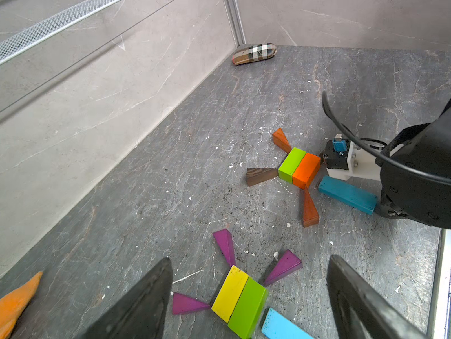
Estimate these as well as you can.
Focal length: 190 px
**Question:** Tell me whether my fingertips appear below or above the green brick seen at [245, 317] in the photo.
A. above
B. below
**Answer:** A

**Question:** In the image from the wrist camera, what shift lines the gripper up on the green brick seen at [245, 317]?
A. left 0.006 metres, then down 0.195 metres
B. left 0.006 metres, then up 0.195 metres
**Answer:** A

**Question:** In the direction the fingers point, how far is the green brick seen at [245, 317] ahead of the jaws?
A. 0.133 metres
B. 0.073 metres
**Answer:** B

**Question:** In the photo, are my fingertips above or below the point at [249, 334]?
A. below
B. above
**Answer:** B

